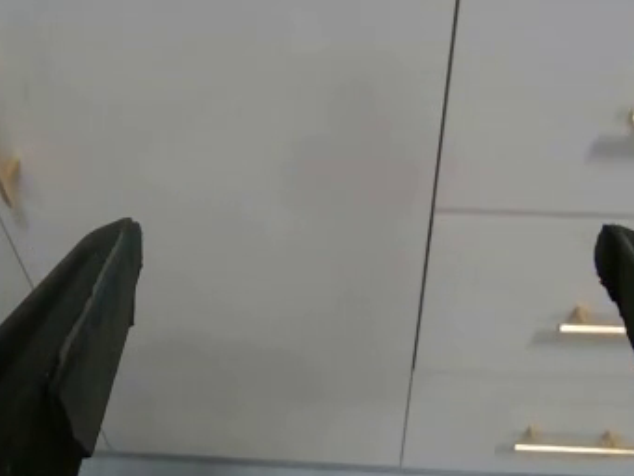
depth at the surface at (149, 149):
19 inches.
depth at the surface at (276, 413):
28 inches.
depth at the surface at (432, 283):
21 inches.
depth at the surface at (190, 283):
22 inches.
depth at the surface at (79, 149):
19 inches.
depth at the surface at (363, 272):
21 inches.
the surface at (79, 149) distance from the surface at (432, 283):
12 inches.
